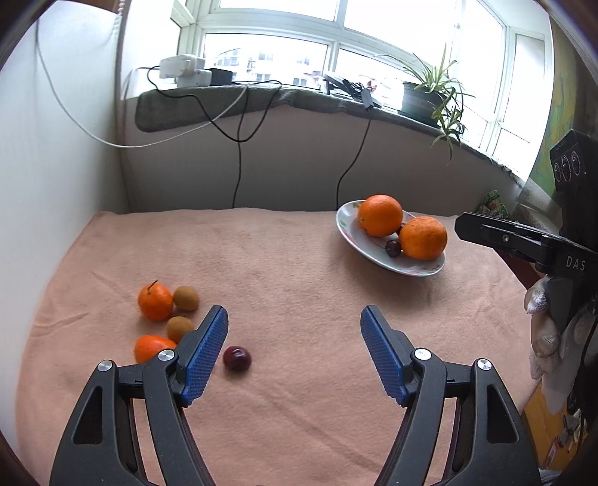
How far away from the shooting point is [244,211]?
0.350 metres

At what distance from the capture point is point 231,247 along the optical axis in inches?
11.15

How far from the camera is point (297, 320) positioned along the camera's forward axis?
8.64 inches

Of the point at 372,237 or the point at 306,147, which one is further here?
the point at 306,147

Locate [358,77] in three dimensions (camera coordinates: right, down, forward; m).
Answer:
(0.356, -0.954, 0.988)

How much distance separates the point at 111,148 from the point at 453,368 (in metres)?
0.555

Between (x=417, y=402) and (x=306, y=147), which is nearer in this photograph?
(x=417, y=402)

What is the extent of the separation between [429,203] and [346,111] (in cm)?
41.3

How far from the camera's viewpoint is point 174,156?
0.392 meters

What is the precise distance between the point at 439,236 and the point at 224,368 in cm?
29.3

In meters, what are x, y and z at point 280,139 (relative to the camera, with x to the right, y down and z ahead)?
(-0.029, -0.217, 0.422)

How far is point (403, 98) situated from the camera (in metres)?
0.527

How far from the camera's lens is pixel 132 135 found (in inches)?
13.33

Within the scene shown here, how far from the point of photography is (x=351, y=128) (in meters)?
0.438

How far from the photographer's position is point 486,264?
0.347 meters

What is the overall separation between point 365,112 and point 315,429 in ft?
1.759

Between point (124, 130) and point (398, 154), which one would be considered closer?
point (124, 130)
